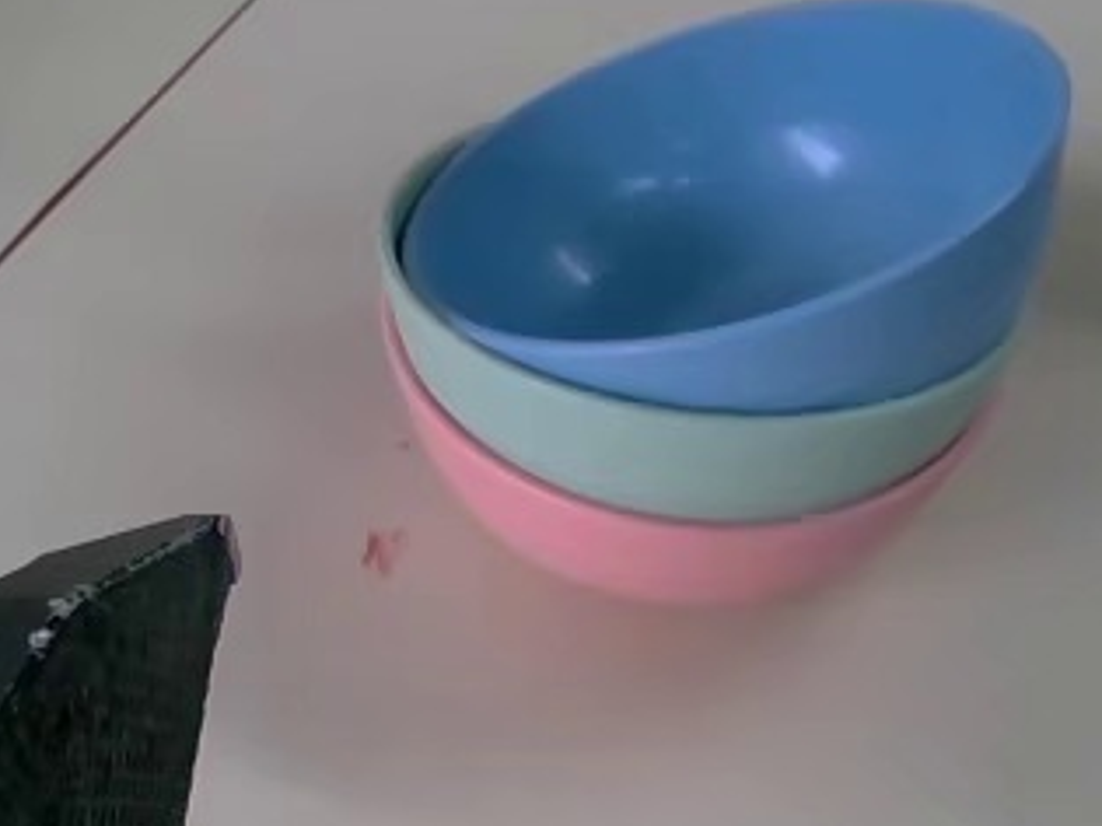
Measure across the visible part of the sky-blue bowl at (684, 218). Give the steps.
True span ≈ 12.4 cm
Edges: (405, 246), (1053, 182)
Span in the image = sqrt((1053 - 405)^2 + (246 - 182)^2) = 651 px
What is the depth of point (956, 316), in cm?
23.4
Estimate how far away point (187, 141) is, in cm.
39.5
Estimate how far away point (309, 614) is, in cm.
28.1
